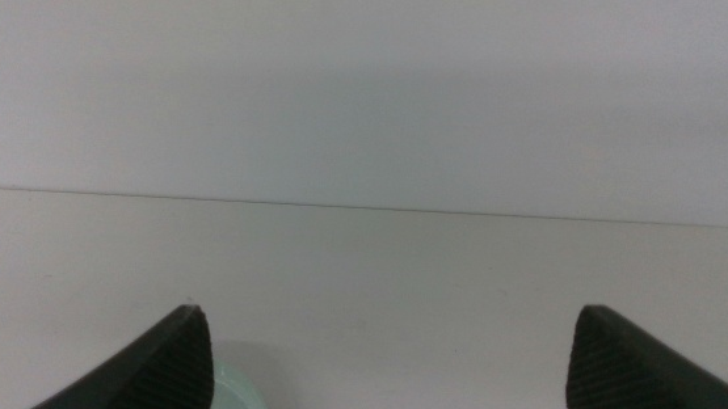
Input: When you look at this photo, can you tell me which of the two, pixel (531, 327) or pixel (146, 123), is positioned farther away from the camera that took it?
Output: pixel (146, 123)
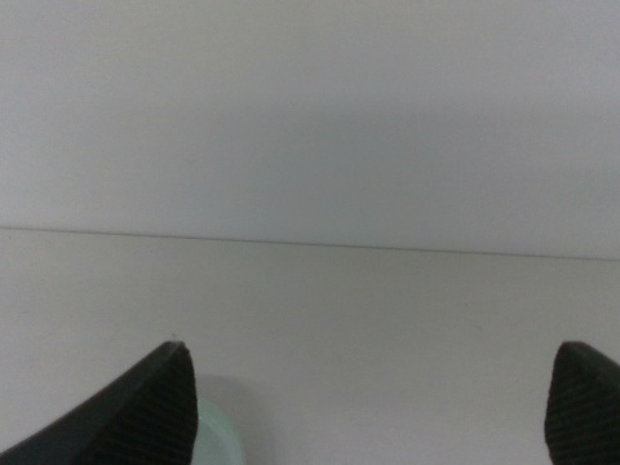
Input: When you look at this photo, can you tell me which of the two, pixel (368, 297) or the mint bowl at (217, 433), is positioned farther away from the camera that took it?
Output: pixel (368, 297)
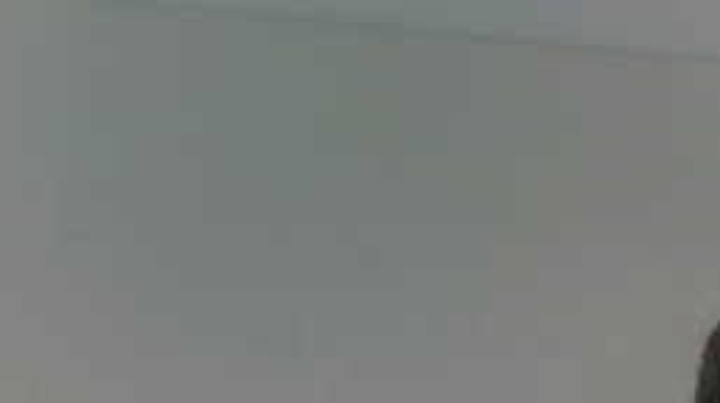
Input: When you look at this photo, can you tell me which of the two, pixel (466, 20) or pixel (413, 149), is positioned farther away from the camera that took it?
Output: pixel (466, 20)
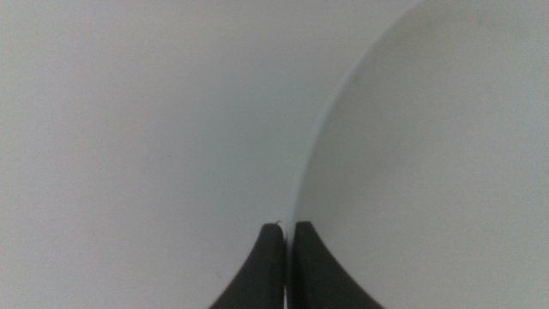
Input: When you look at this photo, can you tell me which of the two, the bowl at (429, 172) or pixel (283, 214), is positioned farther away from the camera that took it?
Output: pixel (283, 214)
